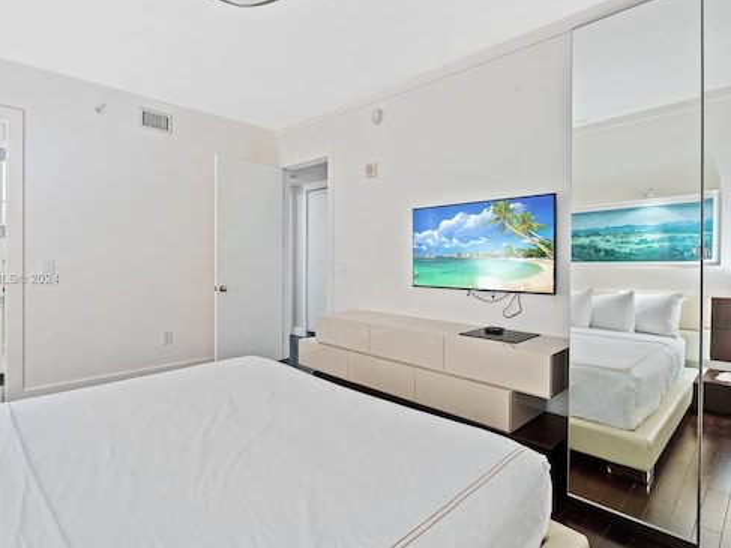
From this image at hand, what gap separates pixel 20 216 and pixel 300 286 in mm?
3071

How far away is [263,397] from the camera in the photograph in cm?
173

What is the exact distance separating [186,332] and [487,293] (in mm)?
2727

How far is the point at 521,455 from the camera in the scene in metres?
1.30

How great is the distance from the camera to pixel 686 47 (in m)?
1.92

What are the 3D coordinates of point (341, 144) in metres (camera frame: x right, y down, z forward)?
(-0.23, -1.21, 3.94)

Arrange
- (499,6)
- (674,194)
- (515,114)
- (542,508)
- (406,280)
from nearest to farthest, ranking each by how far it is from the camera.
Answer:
(542,508) < (674,194) < (499,6) < (515,114) < (406,280)

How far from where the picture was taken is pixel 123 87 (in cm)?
338

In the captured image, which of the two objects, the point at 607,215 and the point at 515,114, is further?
the point at 515,114

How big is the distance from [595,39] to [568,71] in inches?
14.1

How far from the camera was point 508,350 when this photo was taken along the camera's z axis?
2411mm

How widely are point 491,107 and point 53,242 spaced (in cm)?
339

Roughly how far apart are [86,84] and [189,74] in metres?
0.89

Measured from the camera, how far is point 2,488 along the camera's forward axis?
3.32ft

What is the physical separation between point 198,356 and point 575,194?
3428mm

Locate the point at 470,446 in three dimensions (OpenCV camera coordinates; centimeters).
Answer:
(32, 54, 131)

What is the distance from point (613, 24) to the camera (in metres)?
2.17

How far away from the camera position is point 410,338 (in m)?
2.85

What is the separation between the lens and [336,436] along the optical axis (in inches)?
54.4

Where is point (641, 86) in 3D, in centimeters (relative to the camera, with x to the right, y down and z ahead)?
(130, -89, 206)

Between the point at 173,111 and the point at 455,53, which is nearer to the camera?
the point at 455,53

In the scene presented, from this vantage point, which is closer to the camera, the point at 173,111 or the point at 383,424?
the point at 383,424

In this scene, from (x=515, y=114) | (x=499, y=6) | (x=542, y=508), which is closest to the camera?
(x=542, y=508)
